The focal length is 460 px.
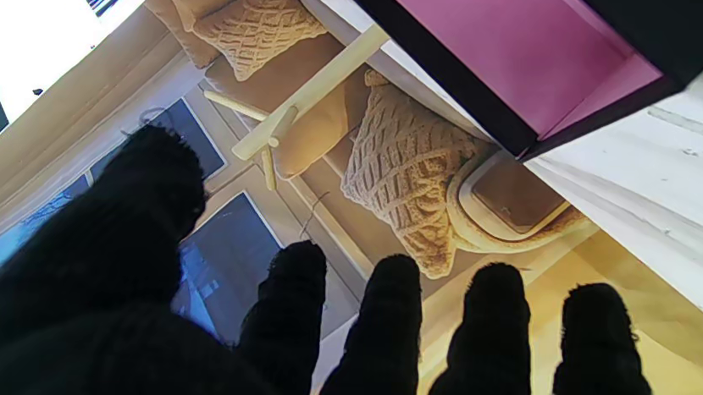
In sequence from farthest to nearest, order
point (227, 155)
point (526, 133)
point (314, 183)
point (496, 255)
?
point (227, 155) > point (314, 183) > point (496, 255) > point (526, 133)

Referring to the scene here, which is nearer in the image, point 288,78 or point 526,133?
point 526,133

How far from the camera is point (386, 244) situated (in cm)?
56.5

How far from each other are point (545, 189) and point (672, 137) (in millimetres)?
301

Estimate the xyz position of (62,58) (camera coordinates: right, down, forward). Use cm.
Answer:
(-253.7, -121.7, 388.9)

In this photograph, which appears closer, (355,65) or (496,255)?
(355,65)

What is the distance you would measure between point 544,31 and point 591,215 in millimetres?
240

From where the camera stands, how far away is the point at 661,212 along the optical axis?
0.314 metres

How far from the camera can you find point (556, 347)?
18.35 inches

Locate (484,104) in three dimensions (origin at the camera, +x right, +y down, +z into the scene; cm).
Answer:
(6.4, -4.5, 22.3)

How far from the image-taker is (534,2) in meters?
0.224

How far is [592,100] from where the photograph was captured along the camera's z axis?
0.628 ft

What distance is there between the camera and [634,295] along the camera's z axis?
46.8 cm

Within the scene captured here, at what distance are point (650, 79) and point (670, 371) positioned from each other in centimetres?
42.3

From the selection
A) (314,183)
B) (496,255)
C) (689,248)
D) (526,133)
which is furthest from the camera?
(314,183)

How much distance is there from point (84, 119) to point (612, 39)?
92.4 centimetres

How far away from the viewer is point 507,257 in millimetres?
522

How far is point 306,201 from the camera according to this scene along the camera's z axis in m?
0.622

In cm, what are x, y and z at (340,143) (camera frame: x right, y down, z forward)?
(-1.7, -7.7, 65.0)

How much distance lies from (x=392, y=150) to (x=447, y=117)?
85 mm

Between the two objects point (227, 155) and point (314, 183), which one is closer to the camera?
point (314, 183)

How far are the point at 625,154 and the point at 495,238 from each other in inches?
9.82

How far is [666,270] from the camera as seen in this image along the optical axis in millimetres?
373
